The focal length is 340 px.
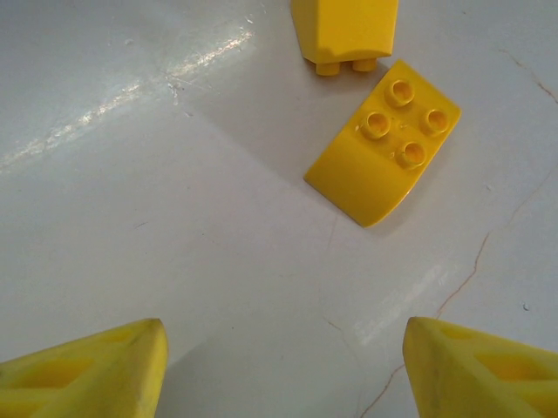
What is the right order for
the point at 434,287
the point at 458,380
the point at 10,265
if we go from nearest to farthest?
the point at 458,380
the point at 10,265
the point at 434,287

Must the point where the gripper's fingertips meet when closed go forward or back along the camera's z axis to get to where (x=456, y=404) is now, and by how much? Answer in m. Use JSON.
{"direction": "back", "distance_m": 0.026}

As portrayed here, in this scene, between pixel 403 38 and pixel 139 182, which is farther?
pixel 403 38

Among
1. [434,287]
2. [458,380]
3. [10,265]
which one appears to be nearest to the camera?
[458,380]

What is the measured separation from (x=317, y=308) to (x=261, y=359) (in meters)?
0.03

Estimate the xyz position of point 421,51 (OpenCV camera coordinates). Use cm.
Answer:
(6.3, -6.9, 15.0)

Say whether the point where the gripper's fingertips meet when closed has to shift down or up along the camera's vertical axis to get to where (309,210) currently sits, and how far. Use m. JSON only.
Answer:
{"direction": "up", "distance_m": 0.034}

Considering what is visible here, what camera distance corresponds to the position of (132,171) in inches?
4.75

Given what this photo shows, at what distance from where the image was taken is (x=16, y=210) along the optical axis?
11.2 cm

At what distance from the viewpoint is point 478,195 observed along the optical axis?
143 mm

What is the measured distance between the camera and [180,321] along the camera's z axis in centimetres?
11.5

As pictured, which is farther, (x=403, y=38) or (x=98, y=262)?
(x=403, y=38)

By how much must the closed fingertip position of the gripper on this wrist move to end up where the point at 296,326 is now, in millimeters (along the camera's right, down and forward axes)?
(5, 7, 28)

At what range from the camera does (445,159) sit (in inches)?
5.61

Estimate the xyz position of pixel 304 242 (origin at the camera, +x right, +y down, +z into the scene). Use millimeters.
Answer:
(9, 13, 127)

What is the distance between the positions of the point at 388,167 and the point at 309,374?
7.7 cm

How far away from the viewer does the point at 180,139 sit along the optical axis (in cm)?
12.6

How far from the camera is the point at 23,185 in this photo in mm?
114

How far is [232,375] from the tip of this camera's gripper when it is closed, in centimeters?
3.5

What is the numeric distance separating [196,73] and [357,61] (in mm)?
63

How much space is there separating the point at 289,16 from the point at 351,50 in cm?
3.4

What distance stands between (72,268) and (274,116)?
89mm

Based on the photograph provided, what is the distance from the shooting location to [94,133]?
0.12 metres

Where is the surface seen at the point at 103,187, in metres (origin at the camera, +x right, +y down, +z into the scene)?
(-0.061, -0.007, 0.118)

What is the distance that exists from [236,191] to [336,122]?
49 millimetres

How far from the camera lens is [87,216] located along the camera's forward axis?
0.12 m
